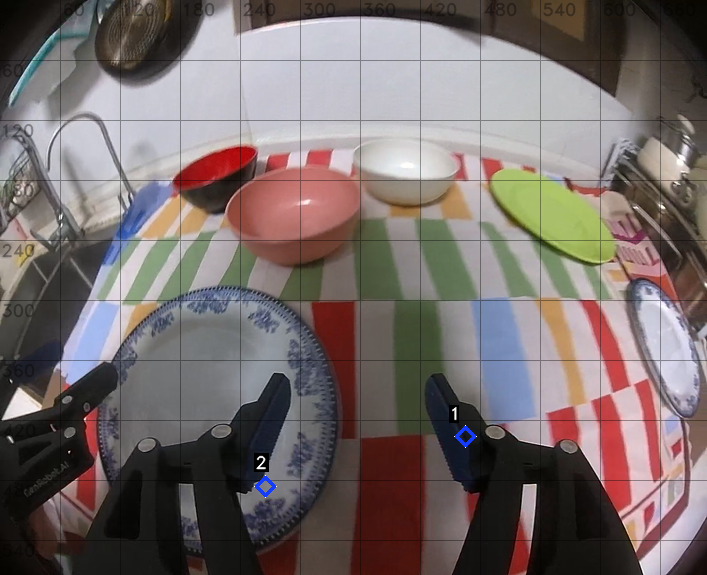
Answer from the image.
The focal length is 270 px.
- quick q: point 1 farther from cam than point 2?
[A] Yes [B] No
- B
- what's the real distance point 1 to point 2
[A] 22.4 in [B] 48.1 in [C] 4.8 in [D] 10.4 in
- C
